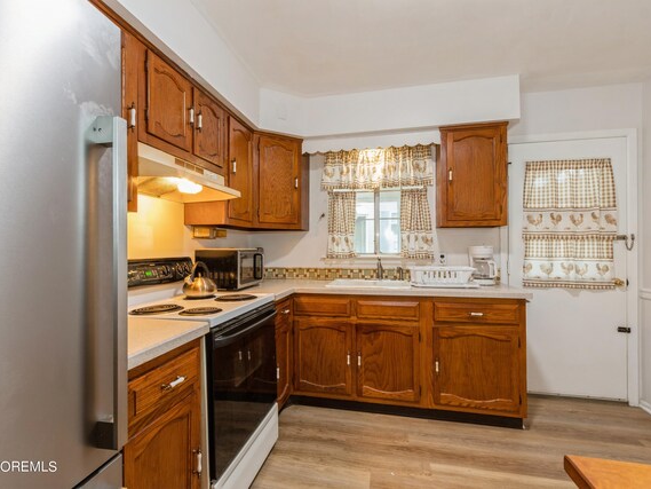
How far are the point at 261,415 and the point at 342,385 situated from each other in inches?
33.8

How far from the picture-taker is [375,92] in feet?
9.58

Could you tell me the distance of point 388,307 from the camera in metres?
2.56

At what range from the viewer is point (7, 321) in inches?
18.8

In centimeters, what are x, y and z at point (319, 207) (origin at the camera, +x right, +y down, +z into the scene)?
(-6, -35, 333)

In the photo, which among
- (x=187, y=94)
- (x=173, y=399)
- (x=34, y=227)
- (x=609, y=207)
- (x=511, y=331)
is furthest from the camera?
(x=609, y=207)

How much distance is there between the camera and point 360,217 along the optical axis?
3.27 metres

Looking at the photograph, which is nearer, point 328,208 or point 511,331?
point 511,331

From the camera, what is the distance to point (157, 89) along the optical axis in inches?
67.1

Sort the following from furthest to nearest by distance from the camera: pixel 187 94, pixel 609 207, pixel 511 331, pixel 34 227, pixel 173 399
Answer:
pixel 609 207 → pixel 511 331 → pixel 187 94 → pixel 173 399 → pixel 34 227

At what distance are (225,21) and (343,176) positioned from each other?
1.56 meters

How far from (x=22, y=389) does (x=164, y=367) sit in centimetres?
72

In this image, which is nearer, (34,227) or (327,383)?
(34,227)

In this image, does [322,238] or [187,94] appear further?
[322,238]

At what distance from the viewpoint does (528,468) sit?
1972mm

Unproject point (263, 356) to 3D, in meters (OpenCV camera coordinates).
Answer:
(-0.36, 0.64, 1.99)

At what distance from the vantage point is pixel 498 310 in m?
2.42

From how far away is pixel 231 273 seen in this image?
7.99ft

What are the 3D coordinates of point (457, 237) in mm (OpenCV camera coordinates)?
(1131, -60, 3081)

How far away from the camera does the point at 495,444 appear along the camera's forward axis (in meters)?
2.21

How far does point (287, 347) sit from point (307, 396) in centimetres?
47

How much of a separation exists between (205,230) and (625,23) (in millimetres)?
2927

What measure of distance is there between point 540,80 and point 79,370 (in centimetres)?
341
